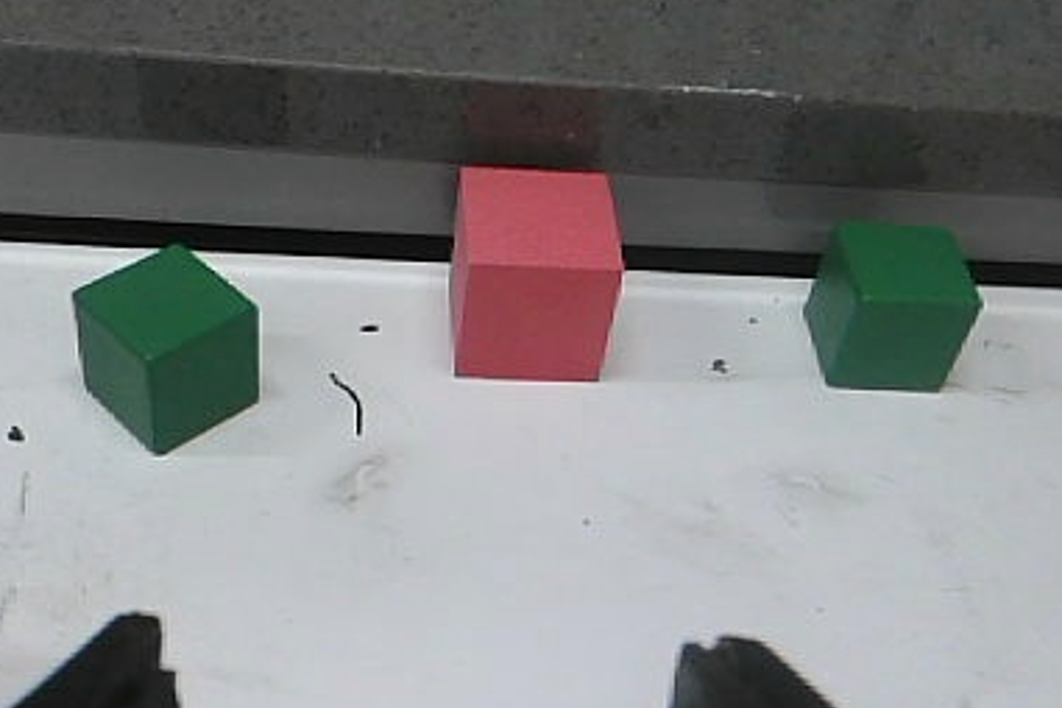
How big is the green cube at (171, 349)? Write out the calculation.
Actual size ≈ 6.6 cm
Opposite edges: (130, 266), (211, 428)
Apparent size = √((211 − 130)² + (428 − 266)²) = 181 px
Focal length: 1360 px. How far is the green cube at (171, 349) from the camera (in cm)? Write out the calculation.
Depth = focal length × actual size / apparent size = 1360 × 6.6 / 181 = 49.6 cm
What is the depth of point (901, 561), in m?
0.50
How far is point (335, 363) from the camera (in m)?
0.55
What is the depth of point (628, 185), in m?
0.57
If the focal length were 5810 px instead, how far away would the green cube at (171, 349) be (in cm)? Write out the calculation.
Depth = focal length × actual size / apparent size = 5810 × 6.6 / 181 = 211.9 cm
